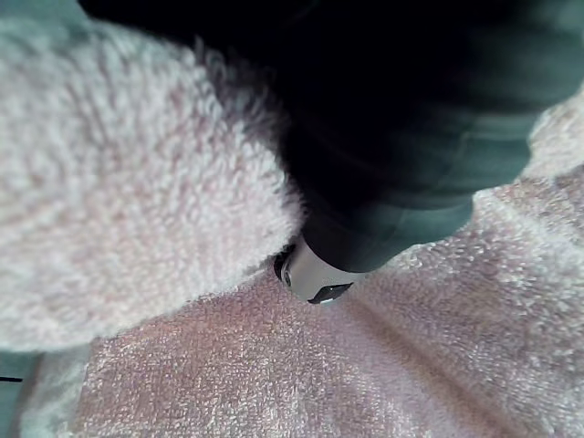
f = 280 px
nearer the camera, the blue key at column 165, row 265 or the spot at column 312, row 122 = No blue key in view.
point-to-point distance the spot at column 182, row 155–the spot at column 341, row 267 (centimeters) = 4.8
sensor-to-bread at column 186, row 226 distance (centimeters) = Not in the image.
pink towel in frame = Yes.
